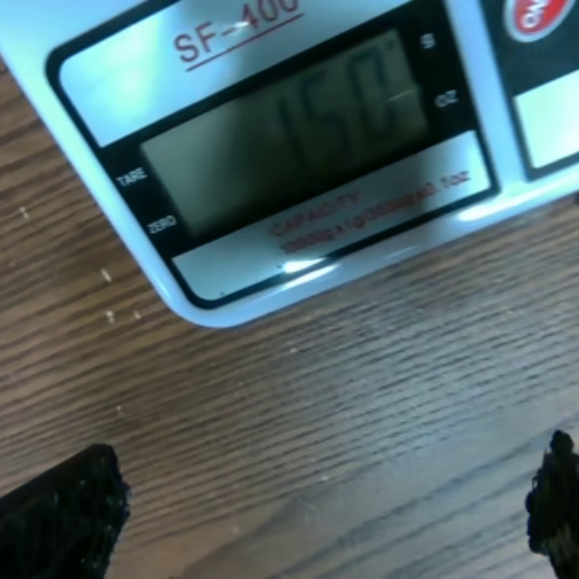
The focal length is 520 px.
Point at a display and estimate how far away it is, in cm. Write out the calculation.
Position in the image: (282, 143)
Endpoints: (168, 194), (417, 84)
Size in the image = sqrt((417 - 168)^2 + (194 - 84)^2) = 272 px
Actual size: about 5.1 cm
Distance from the camera = focal length * actual size / size in the image = 520 * 5.1 / 272 = 9.8 cm
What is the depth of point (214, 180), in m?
0.101
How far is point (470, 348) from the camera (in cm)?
13.3
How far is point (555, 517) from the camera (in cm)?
9.2
